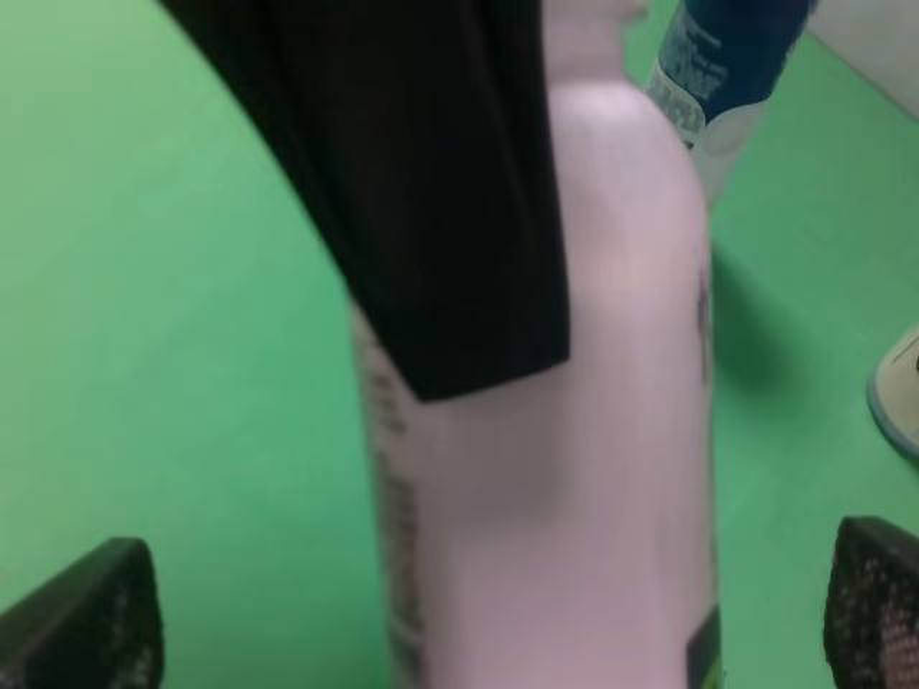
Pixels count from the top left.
the bottle seen at (725, 49) horizontal side vs hand: right
forward distance from fingertips along the approach axis to the bottle seen at (725, 49) (m): 0.208
Vertical direction from the gripper's centerline to the bottle seen at (725, 49) in wrist view: up
